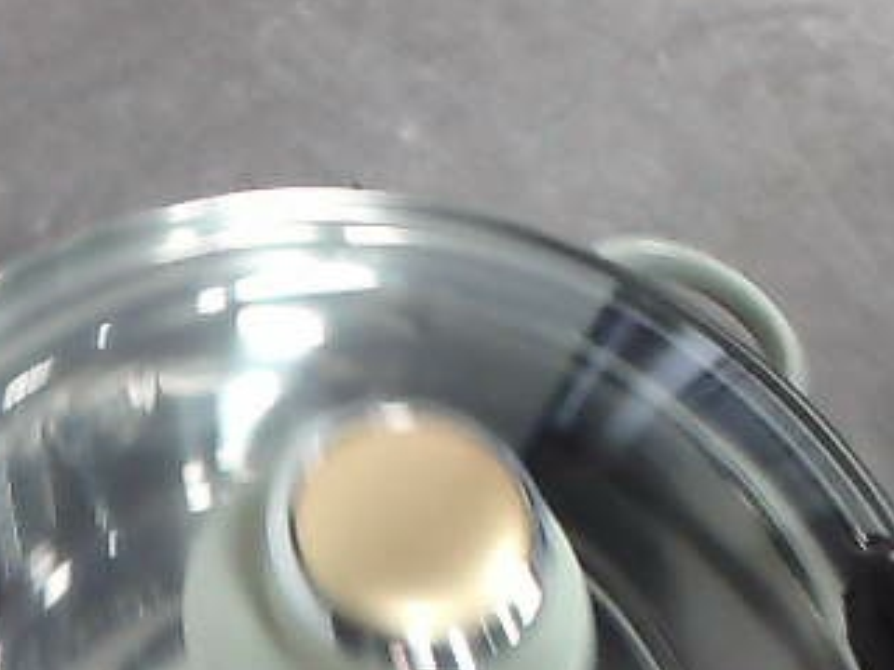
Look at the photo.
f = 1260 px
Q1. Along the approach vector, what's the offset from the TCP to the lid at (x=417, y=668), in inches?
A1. 2.1

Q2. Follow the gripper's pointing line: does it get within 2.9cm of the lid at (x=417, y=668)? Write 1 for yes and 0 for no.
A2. 0

